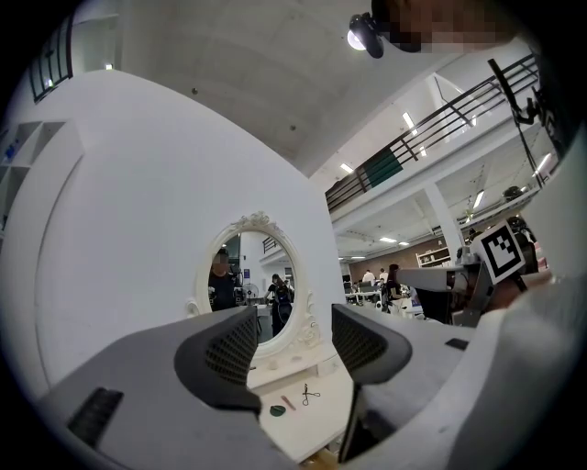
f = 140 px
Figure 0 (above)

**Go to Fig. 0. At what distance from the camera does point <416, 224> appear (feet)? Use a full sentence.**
Point <416, 224> appears at a camera distance of 12.9 feet.

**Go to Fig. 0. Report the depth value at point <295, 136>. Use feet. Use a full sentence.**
The distance from the camera to point <295, 136> is 13.6 feet.

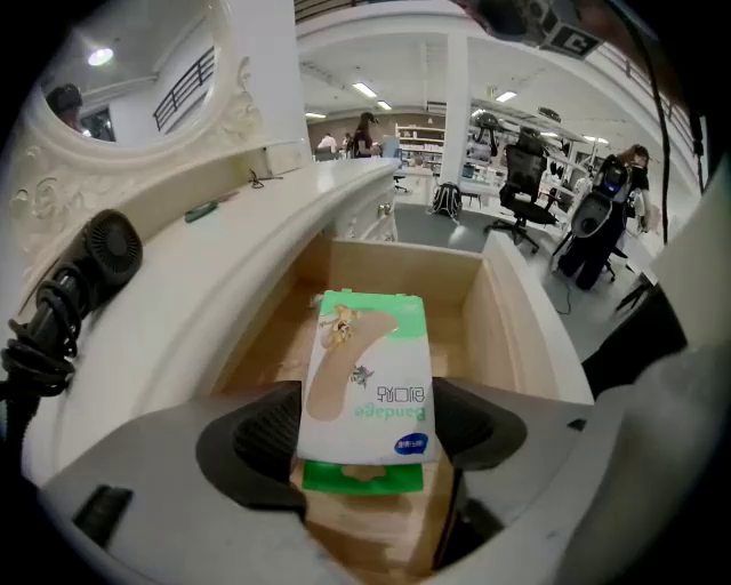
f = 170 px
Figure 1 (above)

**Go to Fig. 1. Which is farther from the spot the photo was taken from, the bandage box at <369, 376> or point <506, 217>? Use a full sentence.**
Between point <506, 217> and the bandage box at <369, 376>, the one that lies farther from the camera is point <506, 217>.

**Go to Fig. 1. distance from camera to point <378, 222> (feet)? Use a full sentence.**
Along the camera's viewing axis, point <378, 222> is 1.3 feet out.

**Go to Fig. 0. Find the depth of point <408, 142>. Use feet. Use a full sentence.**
The camera is separated from point <408, 142> by 7.0 feet.

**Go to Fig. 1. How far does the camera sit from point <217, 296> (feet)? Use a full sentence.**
From the lens, point <217, 296> is about 0.2 feet away.

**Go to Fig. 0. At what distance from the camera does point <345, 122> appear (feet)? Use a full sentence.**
From where the picture was taken, point <345, 122> is about 10.8 feet away.

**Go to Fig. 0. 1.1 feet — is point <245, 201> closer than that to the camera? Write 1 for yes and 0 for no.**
0

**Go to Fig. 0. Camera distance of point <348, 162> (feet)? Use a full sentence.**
The z-distance from the camera to point <348, 162> is 16.5 feet.

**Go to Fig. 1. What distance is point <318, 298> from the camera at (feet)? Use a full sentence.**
From where the picture was taken, point <318, 298> is about 0.8 feet away.

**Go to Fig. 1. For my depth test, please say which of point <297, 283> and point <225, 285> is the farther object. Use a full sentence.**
Between point <297, 283> and point <225, 285>, the greater distance from the camera belongs to point <297, 283>.

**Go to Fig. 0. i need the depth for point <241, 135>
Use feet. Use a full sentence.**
The image puts point <241, 135> at a depth of 3.1 feet.

